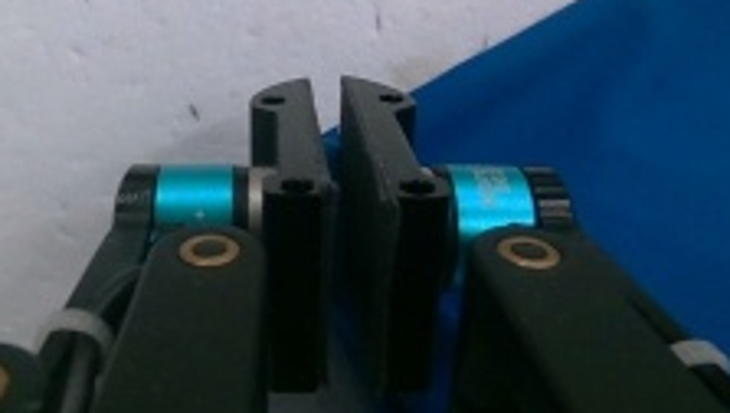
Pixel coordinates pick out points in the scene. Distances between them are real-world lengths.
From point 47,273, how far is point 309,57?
0.057 m

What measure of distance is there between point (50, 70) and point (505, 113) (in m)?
0.075

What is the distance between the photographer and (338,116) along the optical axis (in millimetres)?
107

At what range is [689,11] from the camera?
14.1cm

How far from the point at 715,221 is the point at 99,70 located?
10.1cm

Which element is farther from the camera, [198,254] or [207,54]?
[207,54]

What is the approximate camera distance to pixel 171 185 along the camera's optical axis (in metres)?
0.083

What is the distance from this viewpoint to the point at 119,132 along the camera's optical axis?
0.111 m

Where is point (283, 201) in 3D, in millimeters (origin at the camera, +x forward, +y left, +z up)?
(79, 9, 1)

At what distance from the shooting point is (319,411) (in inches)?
3.72

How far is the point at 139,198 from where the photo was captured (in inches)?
3.23

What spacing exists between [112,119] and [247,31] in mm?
29

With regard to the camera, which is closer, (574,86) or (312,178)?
(312,178)

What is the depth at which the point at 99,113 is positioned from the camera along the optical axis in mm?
111

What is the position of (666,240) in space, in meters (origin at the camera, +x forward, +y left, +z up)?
(0.115, -0.044, -0.005)

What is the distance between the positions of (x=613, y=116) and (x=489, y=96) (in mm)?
23

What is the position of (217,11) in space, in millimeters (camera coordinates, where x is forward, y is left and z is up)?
(123, 26, 35)

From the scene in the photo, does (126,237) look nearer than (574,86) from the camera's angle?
Yes

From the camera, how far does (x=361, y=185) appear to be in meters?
0.090

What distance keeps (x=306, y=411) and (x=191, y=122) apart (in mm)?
49

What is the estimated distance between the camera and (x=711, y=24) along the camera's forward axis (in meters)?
0.142
